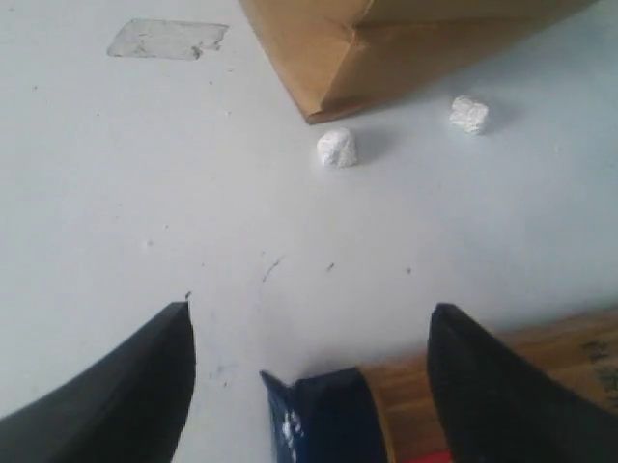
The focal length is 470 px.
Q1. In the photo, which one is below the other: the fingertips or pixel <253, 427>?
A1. Pixel <253, 427>

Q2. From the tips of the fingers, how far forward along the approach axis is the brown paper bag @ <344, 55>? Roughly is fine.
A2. 8 centimeters

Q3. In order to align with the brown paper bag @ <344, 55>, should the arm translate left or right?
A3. Right

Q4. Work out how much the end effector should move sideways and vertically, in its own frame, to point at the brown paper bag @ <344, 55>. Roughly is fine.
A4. 1 centimeter to the right, 6 centimeters up

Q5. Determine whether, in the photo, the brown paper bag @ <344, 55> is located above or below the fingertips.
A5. Above

